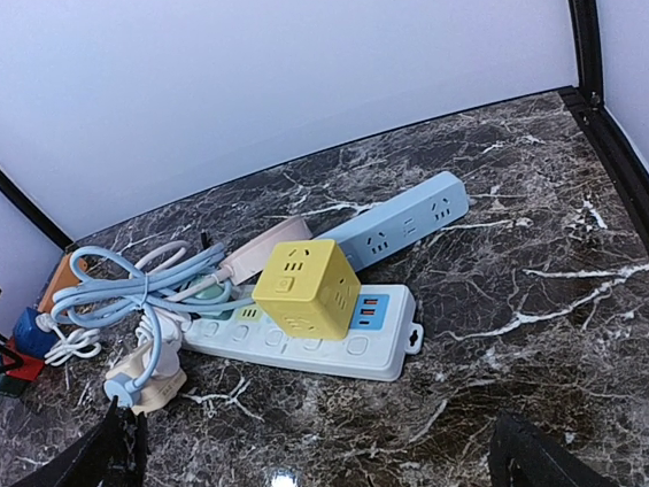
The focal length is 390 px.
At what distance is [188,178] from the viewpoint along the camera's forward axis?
69.6 centimetres

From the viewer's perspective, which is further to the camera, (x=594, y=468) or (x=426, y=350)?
(x=426, y=350)

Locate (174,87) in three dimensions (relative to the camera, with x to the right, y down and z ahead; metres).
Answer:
(-0.236, -0.244, 0.556)

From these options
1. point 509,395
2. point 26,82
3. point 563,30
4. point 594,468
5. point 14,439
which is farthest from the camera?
point 26,82

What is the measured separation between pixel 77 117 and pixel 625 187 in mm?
842

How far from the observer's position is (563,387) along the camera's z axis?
0.234m

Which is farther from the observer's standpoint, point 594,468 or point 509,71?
point 509,71

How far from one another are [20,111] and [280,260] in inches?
28.43

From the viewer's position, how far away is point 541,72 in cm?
45.3

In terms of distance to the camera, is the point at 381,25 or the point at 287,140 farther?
the point at 287,140

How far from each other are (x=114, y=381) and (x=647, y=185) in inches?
22.28

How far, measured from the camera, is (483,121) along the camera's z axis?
46.1 cm

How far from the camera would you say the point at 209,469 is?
0.315 metres

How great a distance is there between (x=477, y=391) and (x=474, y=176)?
23.8 cm

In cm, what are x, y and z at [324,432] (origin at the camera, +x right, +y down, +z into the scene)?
(0.0, 15.4, 29.8)

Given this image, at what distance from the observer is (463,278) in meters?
0.335

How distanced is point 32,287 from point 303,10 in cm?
91.0

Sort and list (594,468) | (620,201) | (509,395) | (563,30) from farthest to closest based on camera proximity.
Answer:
1. (563,30)
2. (620,201)
3. (509,395)
4. (594,468)

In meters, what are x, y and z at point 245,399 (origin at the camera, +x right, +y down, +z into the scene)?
(-0.076, 0.149, 0.353)

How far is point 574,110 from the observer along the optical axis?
1.326 feet

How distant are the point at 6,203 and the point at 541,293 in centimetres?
111.7

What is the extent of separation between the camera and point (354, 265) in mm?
379

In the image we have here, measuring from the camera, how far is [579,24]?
36.8cm
